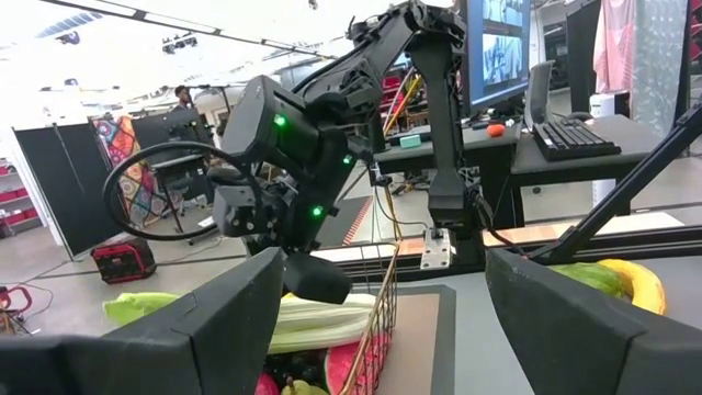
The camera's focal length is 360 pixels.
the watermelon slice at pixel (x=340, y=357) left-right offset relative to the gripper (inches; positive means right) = -1.1
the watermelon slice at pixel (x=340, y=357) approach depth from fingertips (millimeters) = 230
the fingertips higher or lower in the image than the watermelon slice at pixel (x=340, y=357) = higher
